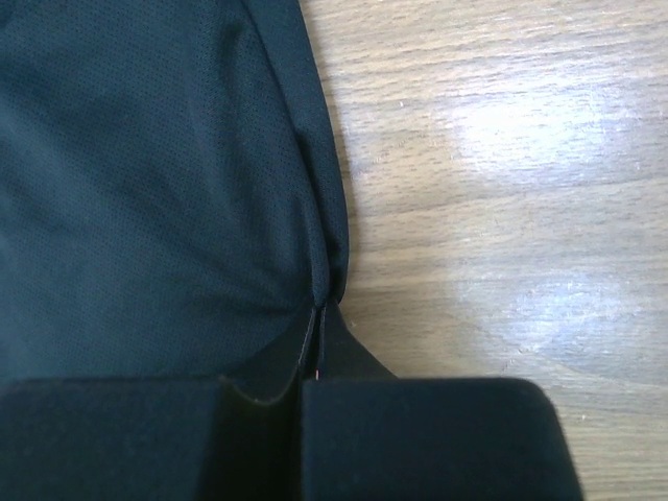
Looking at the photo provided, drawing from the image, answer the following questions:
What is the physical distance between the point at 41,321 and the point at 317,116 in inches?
5.48

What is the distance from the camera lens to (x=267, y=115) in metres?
0.136

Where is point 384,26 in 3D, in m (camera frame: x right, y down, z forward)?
(0.016, -0.074, 0.132)

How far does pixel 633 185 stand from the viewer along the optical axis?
0.128 metres

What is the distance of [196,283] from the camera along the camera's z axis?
14.9 centimetres

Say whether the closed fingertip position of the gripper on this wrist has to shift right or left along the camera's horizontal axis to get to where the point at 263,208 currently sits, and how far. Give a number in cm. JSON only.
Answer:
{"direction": "left", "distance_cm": 1.9}

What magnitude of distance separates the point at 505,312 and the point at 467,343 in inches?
0.70

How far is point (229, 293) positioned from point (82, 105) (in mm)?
84

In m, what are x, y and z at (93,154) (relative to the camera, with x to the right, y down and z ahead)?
(-0.086, -0.035, 0.144)

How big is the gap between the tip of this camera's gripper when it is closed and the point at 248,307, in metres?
0.026

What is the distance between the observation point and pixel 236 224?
142mm

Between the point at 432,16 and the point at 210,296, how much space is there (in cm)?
12.1

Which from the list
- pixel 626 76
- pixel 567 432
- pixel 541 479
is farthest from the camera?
pixel 567 432

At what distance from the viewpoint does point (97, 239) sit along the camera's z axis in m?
0.150

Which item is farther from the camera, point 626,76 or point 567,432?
point 567,432

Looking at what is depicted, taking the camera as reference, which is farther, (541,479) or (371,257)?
(371,257)

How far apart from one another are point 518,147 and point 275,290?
9.5cm

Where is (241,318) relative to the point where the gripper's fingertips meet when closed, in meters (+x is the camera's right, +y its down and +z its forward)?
(-0.029, 0.005, 0.002)

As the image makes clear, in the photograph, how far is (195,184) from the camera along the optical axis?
0.469 ft

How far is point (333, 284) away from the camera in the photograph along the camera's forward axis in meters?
0.146

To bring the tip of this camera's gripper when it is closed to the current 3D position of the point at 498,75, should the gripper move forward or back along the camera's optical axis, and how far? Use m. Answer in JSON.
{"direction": "back", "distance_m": 0.020}

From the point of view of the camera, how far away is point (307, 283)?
0.145 metres

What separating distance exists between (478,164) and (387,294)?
55 millimetres

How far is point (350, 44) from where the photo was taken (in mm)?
135

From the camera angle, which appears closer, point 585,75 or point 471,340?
point 585,75

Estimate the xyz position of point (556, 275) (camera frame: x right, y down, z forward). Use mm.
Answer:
(74, 8, 138)

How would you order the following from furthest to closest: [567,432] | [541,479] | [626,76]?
[567,432]
[626,76]
[541,479]
